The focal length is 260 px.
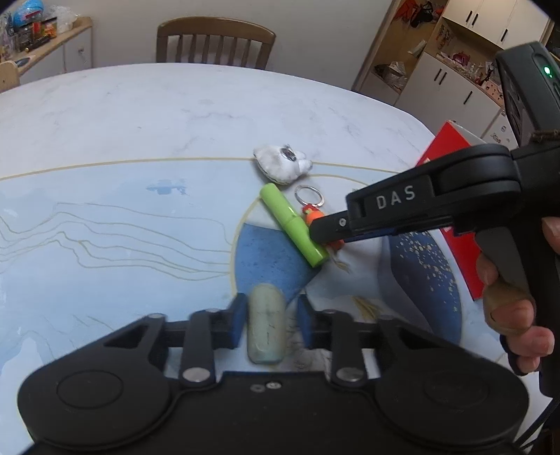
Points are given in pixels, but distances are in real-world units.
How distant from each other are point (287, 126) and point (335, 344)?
31.1cm

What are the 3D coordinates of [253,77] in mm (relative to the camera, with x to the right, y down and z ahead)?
(-39, -296, 411)

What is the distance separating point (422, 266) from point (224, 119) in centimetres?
28.7

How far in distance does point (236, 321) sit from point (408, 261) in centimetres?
20.2

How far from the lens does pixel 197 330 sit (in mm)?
85

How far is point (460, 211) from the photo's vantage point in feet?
0.305

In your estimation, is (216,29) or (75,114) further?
(216,29)

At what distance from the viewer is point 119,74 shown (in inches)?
12.84

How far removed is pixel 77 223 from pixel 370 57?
128.80 inches

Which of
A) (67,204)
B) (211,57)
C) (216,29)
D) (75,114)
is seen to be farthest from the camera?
(211,57)

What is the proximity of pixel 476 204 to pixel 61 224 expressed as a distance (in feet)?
0.881

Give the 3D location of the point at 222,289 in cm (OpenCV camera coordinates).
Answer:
(-3.6, 3.5, 17.4)

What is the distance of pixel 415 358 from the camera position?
2.42 inches

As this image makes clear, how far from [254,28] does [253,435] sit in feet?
3.591

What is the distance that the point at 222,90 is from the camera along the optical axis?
34.8cm

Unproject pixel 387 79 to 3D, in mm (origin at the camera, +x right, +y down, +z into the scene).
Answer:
(1225, -1739, 2266)

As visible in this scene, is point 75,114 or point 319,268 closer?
point 319,268

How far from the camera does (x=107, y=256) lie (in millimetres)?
161

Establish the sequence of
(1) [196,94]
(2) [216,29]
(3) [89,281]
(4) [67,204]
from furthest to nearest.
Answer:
1. (2) [216,29]
2. (1) [196,94]
3. (4) [67,204]
4. (3) [89,281]

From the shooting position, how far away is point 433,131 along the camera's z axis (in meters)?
1.881

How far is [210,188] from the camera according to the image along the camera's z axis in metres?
0.225

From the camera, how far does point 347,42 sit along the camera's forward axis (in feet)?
3.165

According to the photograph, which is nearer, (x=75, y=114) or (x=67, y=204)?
(x=67, y=204)
